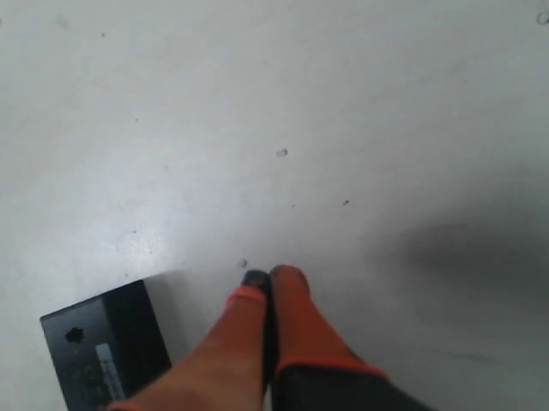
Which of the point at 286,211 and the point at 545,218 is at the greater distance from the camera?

point at 286,211

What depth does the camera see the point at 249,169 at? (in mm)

168

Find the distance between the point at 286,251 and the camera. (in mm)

163

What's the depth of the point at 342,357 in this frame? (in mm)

75

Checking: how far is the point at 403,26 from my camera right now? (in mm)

133

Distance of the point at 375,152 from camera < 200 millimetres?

Yep

